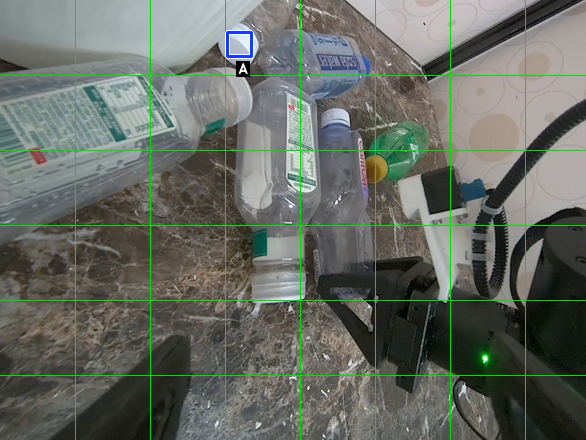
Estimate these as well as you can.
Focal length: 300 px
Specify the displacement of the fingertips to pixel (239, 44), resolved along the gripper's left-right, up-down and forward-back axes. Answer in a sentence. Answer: Move the gripper 3.2 inches to the left, 2.8 inches up and 8.9 inches forward.
